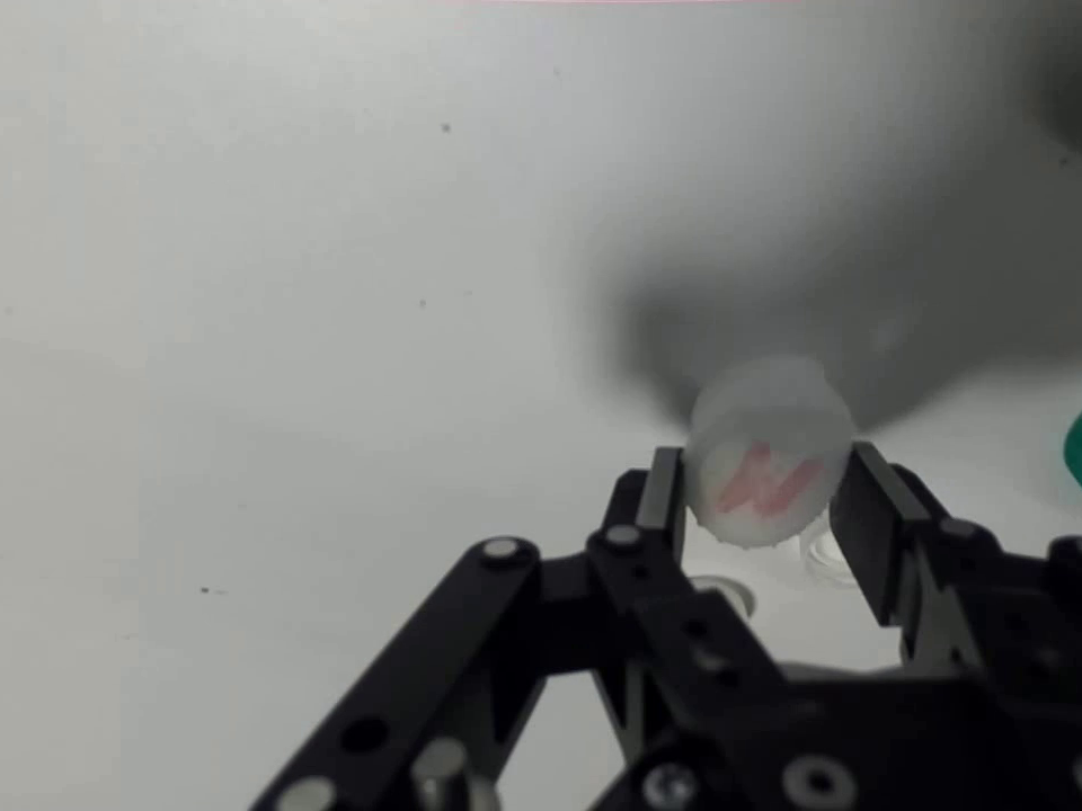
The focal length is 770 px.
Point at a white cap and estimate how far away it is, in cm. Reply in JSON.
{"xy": [770, 434], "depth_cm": 15.6}
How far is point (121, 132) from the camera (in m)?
0.137
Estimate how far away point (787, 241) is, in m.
0.153
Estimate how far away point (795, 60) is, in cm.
13.1
